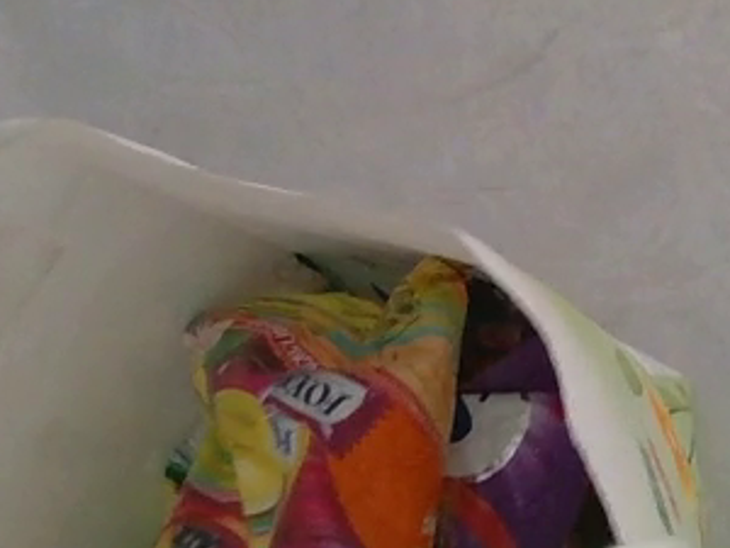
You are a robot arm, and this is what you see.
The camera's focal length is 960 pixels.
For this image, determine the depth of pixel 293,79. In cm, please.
Depth: 50.8 centimeters.
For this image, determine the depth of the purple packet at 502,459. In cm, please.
Depth: 20.7 centimeters.
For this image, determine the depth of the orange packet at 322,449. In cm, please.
Depth: 19.6 centimeters.
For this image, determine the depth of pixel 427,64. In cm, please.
Depth: 47.5 centimeters.
